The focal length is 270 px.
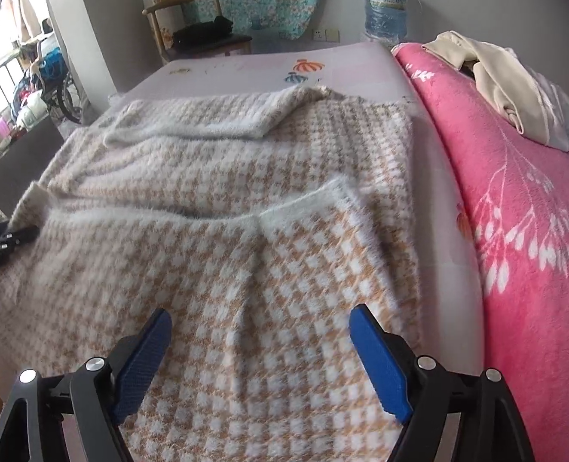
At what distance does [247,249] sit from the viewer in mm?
170

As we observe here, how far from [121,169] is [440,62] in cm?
54.6

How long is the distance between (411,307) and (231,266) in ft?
0.375

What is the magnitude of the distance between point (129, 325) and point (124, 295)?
0.020m

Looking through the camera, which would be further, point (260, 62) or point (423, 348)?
point (260, 62)

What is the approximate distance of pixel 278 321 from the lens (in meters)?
0.149

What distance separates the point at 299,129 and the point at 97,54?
1.603 metres

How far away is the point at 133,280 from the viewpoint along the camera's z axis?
0.149m

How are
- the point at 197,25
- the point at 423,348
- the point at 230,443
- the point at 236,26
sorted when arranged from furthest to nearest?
the point at 236,26
the point at 197,25
the point at 423,348
the point at 230,443

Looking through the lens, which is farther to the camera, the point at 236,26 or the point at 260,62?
the point at 236,26

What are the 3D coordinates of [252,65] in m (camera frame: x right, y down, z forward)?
(-0.058, -0.352, 0.479)

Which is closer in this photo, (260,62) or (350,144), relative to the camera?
(350,144)

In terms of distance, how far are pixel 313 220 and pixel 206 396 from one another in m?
0.125

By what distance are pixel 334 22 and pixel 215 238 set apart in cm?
178.9

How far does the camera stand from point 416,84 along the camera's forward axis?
1.176 feet

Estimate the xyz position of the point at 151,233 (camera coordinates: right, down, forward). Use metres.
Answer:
(-0.093, 0.001, 0.169)

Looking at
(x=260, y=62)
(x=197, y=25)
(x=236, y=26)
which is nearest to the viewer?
(x=260, y=62)

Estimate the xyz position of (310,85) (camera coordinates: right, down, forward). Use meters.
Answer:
(0.047, -0.237, 0.384)

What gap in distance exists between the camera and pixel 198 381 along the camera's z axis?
0.126 meters

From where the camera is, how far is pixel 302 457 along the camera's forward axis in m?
0.098

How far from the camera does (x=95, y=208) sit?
0.199 metres

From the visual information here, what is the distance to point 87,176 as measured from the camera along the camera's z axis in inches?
9.22

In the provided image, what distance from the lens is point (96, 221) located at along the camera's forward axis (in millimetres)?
179
